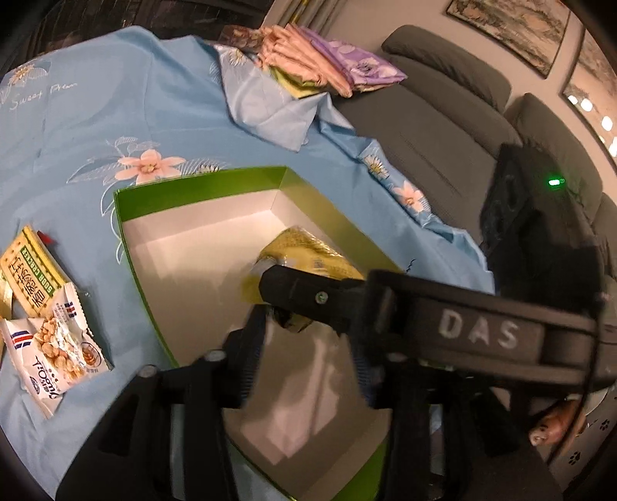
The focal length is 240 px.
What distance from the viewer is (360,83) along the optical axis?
0.536 m

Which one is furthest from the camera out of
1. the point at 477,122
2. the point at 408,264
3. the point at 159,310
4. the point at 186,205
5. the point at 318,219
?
the point at 477,122

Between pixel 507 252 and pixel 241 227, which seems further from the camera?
pixel 241 227

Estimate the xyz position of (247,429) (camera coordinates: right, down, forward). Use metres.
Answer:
(-0.043, 0.124, 0.128)

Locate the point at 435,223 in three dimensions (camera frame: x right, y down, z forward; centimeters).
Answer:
(32.8, -7.6, 55.1)

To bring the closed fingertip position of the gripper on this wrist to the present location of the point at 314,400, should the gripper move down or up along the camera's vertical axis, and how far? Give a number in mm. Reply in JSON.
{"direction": "down", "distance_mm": 84}

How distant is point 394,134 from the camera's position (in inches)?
22.88

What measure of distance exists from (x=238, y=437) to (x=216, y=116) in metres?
0.579

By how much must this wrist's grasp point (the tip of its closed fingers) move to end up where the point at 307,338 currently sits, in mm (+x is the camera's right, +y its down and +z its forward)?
(-2, 42, 72)

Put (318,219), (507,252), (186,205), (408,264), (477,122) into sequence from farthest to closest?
(477,122) > (408,264) > (318,219) > (186,205) > (507,252)

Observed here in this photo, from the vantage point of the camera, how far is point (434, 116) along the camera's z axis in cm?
58.7

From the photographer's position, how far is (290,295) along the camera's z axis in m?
0.091

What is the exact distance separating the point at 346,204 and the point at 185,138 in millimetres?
326

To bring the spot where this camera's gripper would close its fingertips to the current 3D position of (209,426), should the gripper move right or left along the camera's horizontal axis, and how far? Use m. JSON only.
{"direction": "left", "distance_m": 0.025}

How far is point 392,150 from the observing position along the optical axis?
1.890 feet

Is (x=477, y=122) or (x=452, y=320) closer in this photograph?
(x=452, y=320)

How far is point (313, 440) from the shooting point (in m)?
0.139

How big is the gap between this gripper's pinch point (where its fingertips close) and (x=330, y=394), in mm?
96

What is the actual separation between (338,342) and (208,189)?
193mm

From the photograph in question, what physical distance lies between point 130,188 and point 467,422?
0.771ft

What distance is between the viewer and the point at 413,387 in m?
0.056

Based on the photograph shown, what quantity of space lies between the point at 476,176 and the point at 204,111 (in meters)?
0.745

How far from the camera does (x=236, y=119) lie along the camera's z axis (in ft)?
1.522

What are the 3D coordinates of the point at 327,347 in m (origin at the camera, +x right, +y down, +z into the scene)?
(0.016, 0.086, 0.204)

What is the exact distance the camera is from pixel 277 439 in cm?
13.0

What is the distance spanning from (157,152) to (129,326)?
0.282 metres

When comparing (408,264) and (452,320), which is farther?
(408,264)
